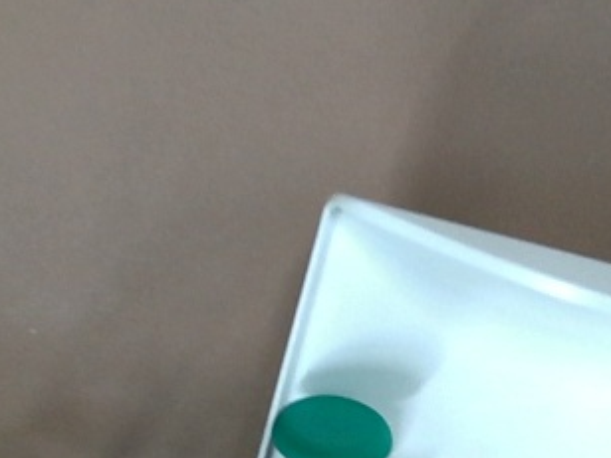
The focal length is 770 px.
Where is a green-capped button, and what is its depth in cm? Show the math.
Location: (332, 435)
Edge pixels: (272, 437), (391, 437)
Apparent size = 391 - 272 = 119 px
True size ≈ 3.7 cm
Distance from the camera = focal length × true size / apparent size = 770 × 3.7 / 119 = 23.9 cm
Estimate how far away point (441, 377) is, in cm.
25.7
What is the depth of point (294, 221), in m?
0.331
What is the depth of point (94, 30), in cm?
31.1
